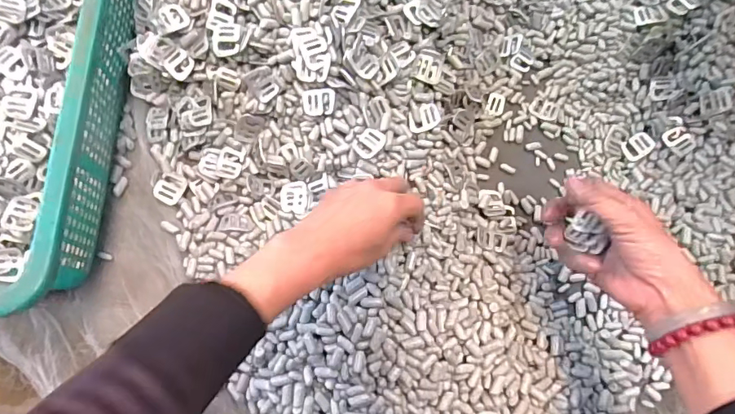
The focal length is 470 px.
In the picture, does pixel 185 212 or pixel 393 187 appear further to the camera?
pixel 185 212

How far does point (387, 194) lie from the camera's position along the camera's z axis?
369mm

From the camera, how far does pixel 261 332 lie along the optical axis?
1.020ft

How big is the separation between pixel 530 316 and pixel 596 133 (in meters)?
0.235

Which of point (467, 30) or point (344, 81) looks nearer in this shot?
point (344, 81)

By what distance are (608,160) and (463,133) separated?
0.569 ft

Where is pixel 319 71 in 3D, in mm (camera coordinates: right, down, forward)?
(-47, -132, 454)

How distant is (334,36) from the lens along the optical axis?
0.460m

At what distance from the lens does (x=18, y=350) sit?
17.01 inches

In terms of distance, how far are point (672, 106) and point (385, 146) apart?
0.342 meters

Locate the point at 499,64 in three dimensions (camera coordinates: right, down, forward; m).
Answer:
(0.156, -0.169, 0.553)

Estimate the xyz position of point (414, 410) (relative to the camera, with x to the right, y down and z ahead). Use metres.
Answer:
(0.042, 0.181, 0.414)

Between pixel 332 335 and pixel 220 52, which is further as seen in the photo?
pixel 220 52

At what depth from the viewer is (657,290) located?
343 mm

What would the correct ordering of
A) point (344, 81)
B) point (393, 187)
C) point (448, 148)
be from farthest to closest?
point (448, 148)
point (344, 81)
point (393, 187)

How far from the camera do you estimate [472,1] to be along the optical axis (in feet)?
1.806

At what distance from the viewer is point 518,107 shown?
552 mm

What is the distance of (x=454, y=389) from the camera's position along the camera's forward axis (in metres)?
0.431

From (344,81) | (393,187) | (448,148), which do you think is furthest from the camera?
(448,148)

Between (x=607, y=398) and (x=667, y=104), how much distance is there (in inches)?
13.14

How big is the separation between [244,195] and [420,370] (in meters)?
0.254

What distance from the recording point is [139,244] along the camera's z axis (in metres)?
0.476

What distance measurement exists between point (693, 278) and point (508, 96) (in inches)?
11.53
